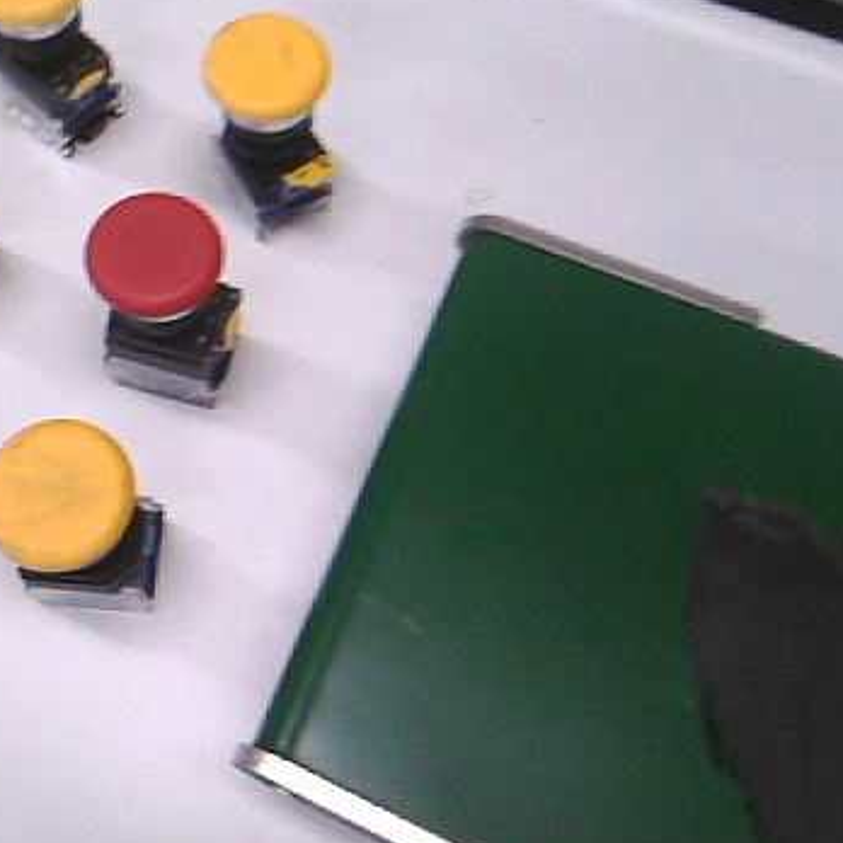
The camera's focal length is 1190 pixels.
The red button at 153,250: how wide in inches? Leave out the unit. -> 1.4
